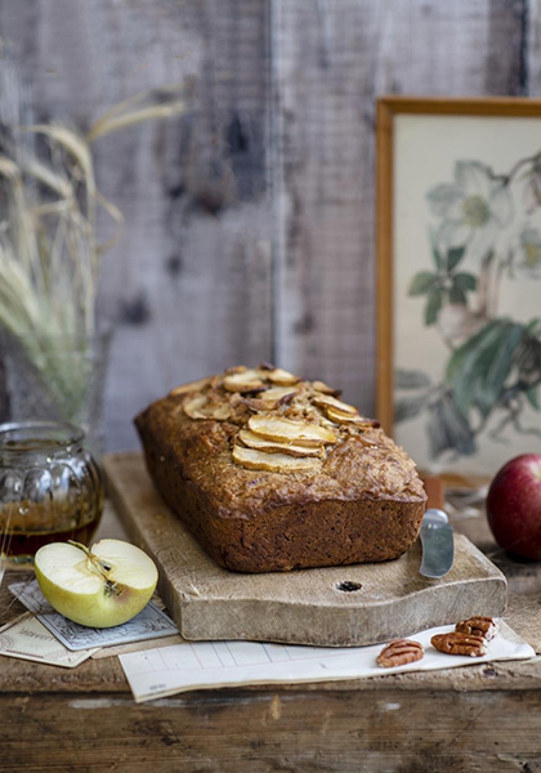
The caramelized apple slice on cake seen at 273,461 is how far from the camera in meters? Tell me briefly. 0.890 metres or so.
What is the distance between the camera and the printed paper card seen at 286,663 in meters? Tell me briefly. 0.813 metres, roughly.
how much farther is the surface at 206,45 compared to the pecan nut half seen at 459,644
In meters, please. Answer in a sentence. It's 0.335 metres farther away.
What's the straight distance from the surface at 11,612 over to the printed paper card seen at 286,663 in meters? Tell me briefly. roughly 0.182 metres
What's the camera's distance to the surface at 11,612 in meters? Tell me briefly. Around 0.880 metres.
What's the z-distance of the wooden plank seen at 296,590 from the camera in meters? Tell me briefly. Somewhere near 0.847 metres.
